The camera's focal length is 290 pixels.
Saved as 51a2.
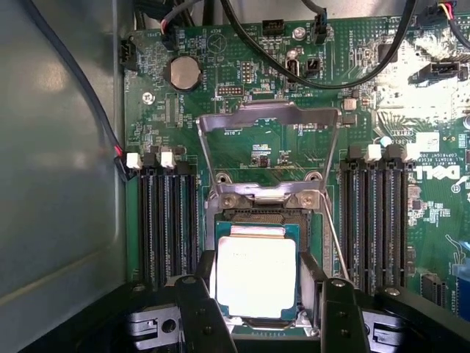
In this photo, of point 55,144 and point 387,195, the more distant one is point 387,195.
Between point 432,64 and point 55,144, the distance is 0.20 m.
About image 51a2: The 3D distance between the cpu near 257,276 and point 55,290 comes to 0.09 m.
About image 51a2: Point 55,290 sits 0.13 m from the camera.
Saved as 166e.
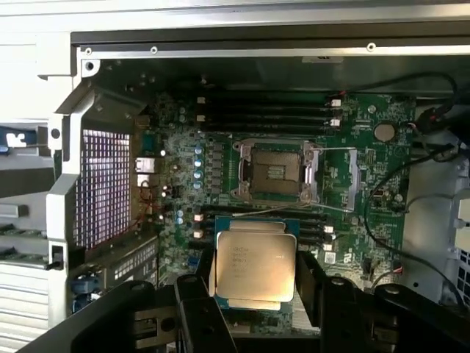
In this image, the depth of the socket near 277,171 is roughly 0.33 m.
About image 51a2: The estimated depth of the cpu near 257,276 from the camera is 0.14 m.
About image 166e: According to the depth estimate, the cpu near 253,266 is 0.14 m from the camera.
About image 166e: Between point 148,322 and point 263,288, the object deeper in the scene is point 263,288.
